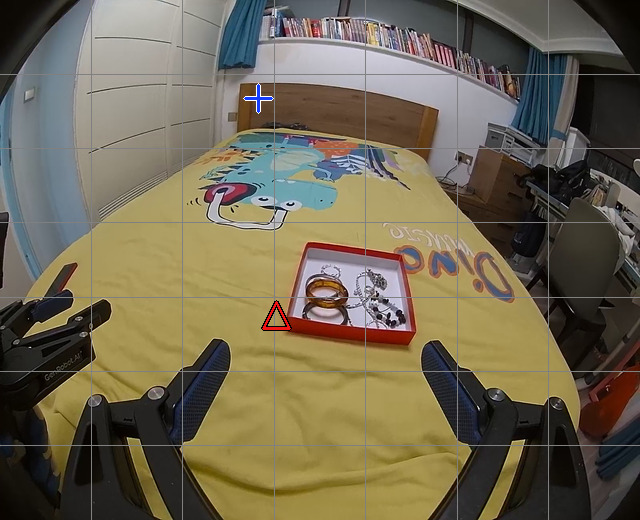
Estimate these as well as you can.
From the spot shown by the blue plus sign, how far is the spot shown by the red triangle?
about 190.7 centimetres
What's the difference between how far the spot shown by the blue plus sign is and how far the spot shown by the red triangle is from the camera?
about 114.3 centimetres
